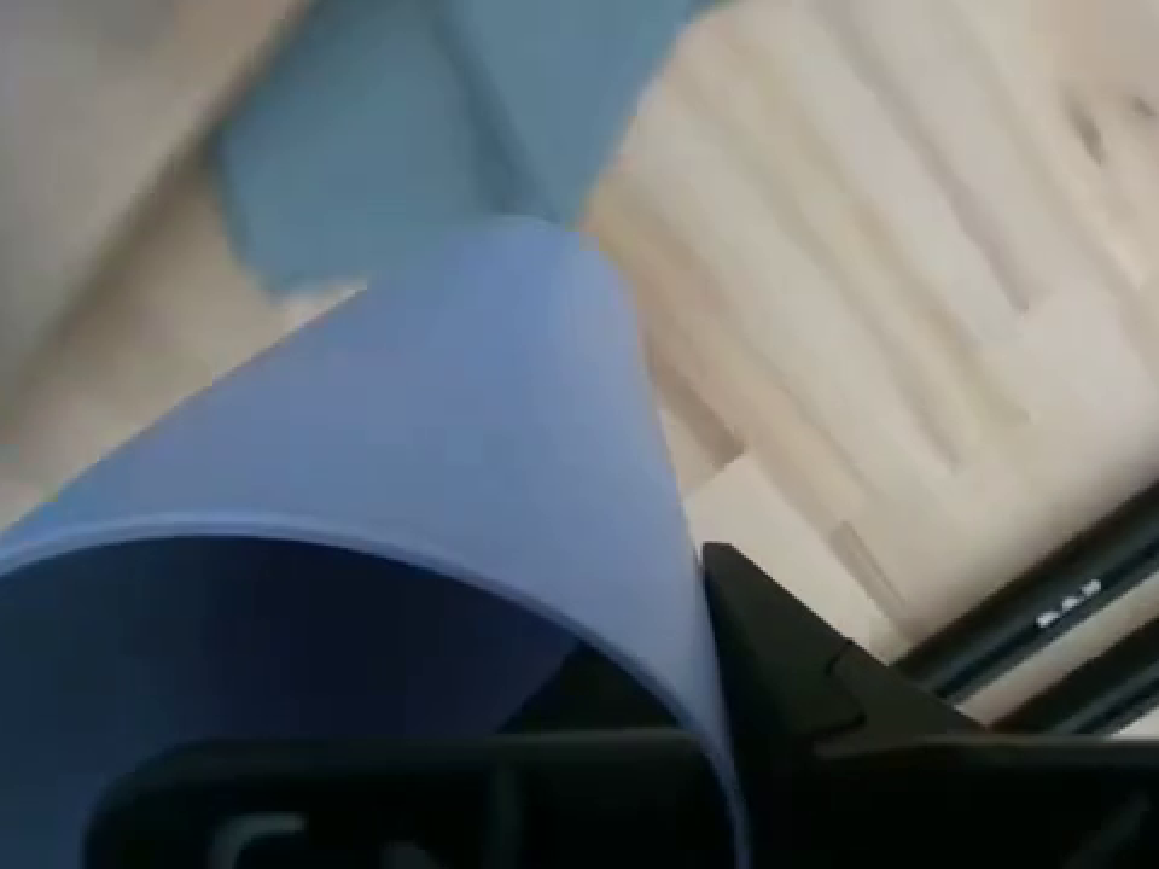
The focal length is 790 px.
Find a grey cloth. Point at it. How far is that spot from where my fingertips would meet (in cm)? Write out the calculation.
Where the fingertips would meet: pixel (708, 576), depth ~ 10.9 cm
Grey cloth: pixel (431, 119), depth ~ 26.8 cm
Forward = object depth - fingertip depth = 26.8 - 10.9 = 15.9 cm
Right of the fingertips ~ -7.9 cm
Down from the fingertips ~ -12.8 cm
Distance = sqrt(forward**2 + right**2 + down**2) = sqrt(15.9**2 + (-7.9)**2 + (-12.8)**2) = 21.9 cm
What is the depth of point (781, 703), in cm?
6.7
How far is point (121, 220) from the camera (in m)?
0.24
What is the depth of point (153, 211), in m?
0.28
